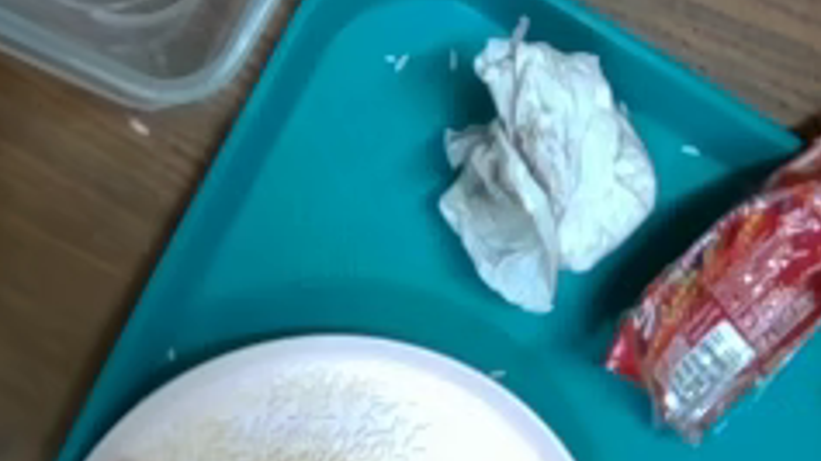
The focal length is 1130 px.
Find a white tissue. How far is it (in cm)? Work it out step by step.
Position in the image: (552, 195)
Opposite edges: (458, 230), (610, 93)
Span in the image = √((610 − 458)² + (230 − 93)²) = 205 px
Physical span ≈ 6.0 cm
Distance = focal length × physical span ÷ span in the image = 1130 × 6.0 ÷ 205 = 33.1 cm
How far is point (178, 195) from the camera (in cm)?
35.1
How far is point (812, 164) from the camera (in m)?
0.350
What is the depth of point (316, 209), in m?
0.355
